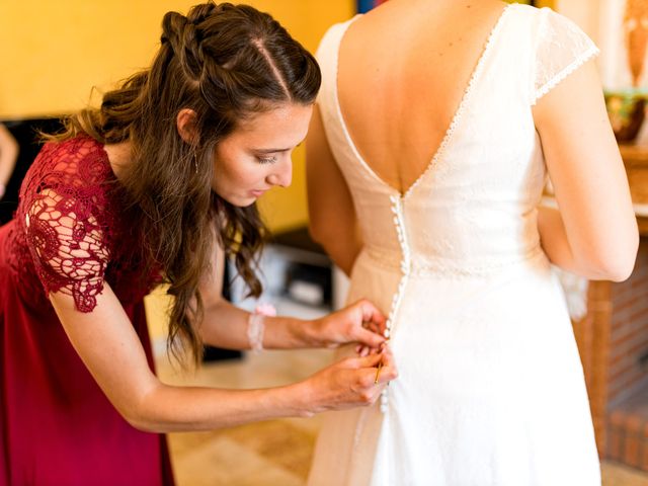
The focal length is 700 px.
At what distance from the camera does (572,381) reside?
1.15 metres

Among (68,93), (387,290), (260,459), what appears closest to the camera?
(387,290)

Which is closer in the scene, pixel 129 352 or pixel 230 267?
pixel 129 352

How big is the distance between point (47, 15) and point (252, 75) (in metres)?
2.39

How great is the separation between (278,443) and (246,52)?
200 centimetres

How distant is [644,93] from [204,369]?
220 cm

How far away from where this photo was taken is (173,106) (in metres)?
1.00

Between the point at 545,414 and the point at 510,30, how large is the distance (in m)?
0.59

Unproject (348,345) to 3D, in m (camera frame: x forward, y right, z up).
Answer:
(1.28, 0.05, -0.19)

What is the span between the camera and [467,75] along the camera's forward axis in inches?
39.1

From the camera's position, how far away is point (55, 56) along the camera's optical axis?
9.88ft

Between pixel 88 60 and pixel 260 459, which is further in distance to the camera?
pixel 88 60

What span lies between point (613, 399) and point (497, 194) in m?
1.70

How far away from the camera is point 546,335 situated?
112 centimetres

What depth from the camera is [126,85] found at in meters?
1.15

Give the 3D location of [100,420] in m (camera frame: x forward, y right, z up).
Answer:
(1.26, -0.40, -0.32)

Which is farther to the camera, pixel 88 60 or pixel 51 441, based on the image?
pixel 88 60

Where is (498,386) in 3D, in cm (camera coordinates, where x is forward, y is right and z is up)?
(110, 28, -23)

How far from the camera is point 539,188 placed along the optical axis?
1.10 m

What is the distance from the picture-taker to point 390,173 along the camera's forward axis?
1.13 metres

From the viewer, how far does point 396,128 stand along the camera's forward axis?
1079mm

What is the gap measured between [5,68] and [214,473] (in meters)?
1.84

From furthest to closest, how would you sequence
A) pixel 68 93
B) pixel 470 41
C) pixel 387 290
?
pixel 68 93, pixel 387 290, pixel 470 41
